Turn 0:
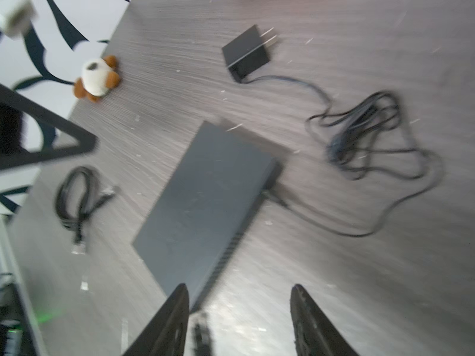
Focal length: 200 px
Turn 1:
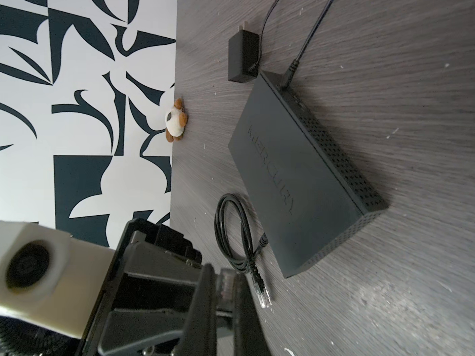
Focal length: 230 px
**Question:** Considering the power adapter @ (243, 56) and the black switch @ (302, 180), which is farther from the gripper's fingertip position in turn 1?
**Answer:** the power adapter

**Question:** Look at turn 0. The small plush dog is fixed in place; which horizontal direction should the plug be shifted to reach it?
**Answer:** left

